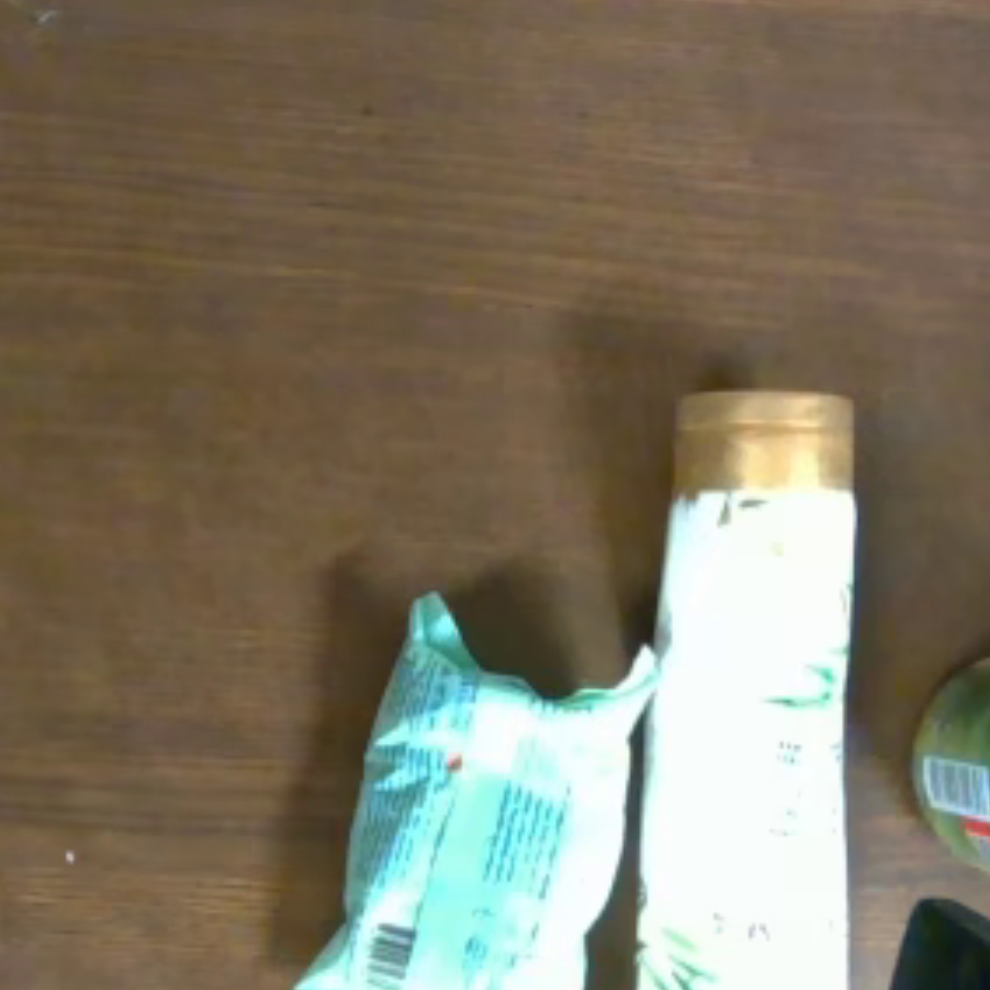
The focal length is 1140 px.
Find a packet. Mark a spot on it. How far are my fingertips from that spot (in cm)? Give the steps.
Where the fingertips would meet: pixel (328, 974), depth ≈ 9.5 cm
Packet: pixel (488, 827), depth ≈ 31.1 cm
Ahead = object depth − fingertip depth = 31.1 − 9.5 = 21.6 cm
Right of the fingertips ≈ 4.1 cm
Down from the fingertips ≈ 3.6 cm
Total distance = √(ahead² + right² + down²) = √(21.6² + 4.1² + 3.6²) = 22.3 cm
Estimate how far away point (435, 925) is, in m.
0.308
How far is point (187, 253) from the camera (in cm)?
34.9
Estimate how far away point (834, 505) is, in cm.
30.4
